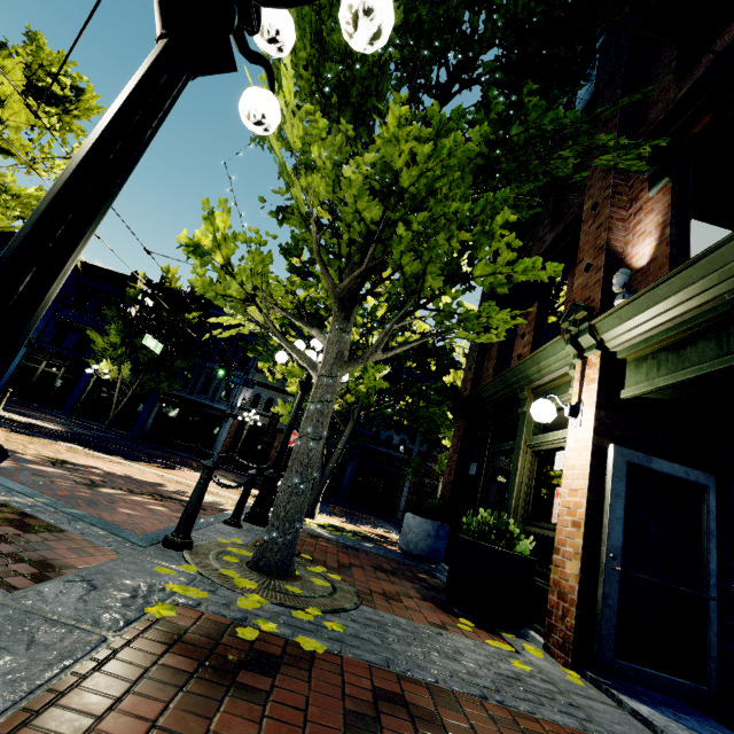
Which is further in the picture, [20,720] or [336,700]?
[336,700]

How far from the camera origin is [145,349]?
22.9m

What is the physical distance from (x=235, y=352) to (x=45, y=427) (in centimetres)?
1515

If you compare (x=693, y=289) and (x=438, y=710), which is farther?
(x=693, y=289)

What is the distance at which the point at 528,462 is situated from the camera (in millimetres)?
5992

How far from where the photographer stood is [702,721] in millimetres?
3113

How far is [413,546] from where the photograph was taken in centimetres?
788

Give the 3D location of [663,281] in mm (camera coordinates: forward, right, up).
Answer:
(3727, 3010, 868)

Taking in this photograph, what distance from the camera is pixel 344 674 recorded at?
2254 millimetres

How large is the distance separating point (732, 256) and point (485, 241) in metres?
2.03

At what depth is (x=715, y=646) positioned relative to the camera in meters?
3.49

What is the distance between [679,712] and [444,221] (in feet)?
15.7

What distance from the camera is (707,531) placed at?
12.5ft

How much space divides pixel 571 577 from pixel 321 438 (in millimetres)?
3074

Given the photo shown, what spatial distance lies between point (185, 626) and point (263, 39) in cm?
348

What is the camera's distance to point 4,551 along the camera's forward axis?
8.20 feet

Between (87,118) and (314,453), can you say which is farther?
(87,118)

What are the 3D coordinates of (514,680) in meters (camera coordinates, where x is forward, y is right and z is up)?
(2.92, 1.17, -2.50)

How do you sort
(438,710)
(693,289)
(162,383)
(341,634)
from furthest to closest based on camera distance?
(162,383)
(693,289)
(341,634)
(438,710)

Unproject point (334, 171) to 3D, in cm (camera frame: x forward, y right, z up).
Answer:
(394, -35, 210)

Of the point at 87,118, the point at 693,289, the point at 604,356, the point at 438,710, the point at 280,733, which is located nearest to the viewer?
the point at 280,733

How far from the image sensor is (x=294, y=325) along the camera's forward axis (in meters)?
29.0

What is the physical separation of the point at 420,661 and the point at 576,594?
81.4 inches
